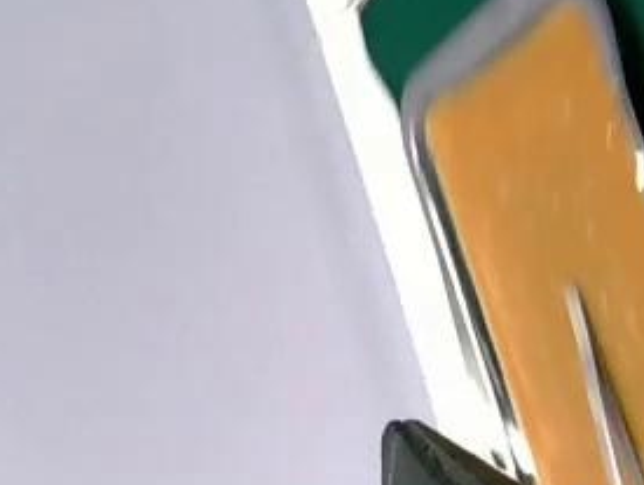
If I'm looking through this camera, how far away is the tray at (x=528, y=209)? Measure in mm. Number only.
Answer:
425
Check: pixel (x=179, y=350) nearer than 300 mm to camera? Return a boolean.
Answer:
false
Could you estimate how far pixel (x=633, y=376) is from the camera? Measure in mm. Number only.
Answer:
386
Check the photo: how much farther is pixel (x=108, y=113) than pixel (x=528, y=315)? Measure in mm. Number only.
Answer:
156
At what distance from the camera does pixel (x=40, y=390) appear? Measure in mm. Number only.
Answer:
564
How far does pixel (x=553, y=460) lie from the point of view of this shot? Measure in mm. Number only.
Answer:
463
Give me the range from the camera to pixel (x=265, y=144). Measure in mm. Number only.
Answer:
635
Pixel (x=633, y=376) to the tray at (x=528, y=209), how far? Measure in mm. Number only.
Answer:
85
